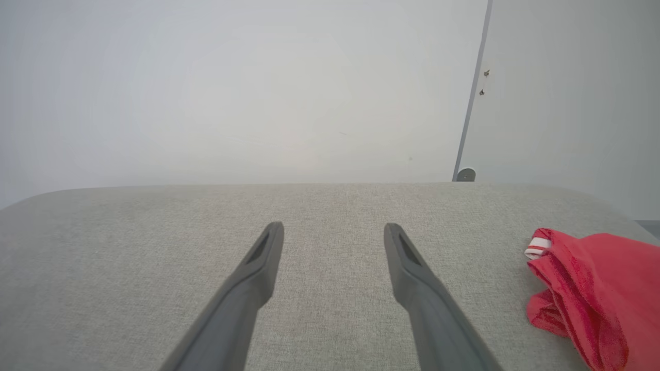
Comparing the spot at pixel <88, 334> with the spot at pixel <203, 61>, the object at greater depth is the spot at pixel <203, 61>.
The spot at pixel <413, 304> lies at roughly 7 centimetres from the camera.
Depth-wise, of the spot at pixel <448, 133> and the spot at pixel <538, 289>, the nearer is the spot at pixel <538, 289>.
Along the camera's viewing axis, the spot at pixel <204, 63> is 51 centimetres out.
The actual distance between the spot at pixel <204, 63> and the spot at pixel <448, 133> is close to 53 centimetres.
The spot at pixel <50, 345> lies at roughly 20 centimetres from the camera.
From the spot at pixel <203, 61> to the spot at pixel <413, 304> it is 59 centimetres.
